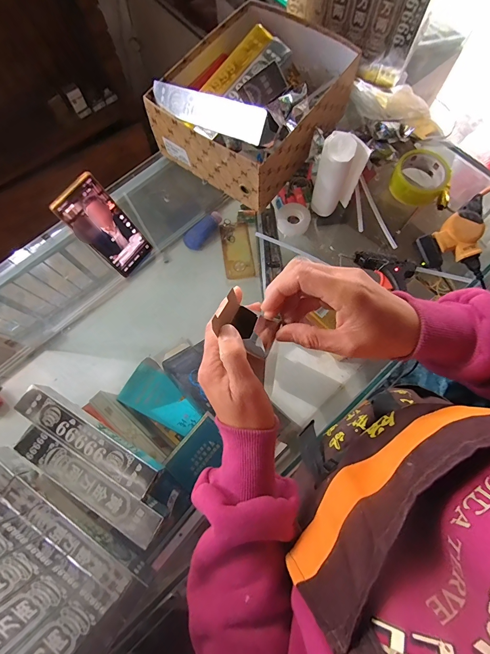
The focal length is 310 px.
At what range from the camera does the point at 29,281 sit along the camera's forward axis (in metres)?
2.157

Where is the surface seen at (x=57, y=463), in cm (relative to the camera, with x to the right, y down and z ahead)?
(-25.2, 18.4, 41.8)

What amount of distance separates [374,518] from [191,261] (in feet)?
2.286

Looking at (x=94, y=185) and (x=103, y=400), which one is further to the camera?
(x=103, y=400)

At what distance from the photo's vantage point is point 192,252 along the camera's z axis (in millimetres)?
795

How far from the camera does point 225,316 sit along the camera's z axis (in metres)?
0.265

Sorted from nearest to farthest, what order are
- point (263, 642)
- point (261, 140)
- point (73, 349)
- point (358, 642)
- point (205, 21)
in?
point (358, 642), point (263, 642), point (261, 140), point (73, 349), point (205, 21)

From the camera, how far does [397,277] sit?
498mm

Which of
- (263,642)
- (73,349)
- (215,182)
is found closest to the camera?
(263,642)

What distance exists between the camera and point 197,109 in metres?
0.460

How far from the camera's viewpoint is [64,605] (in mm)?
328

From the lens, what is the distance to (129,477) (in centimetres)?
41.4

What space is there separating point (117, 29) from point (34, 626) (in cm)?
180.1

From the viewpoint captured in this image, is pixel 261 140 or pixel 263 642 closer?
pixel 263 642

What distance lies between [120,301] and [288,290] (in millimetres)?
628

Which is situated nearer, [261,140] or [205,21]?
[261,140]

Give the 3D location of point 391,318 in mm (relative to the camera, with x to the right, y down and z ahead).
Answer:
(114, -7, 241)

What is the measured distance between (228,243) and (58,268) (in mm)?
1867

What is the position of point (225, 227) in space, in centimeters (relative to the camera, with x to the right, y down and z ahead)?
(-5.1, -25.6, 80.0)

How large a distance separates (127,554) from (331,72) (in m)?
0.842

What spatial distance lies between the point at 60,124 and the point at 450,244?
1.341 metres

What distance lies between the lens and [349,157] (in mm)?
446

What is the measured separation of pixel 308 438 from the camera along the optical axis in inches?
16.31
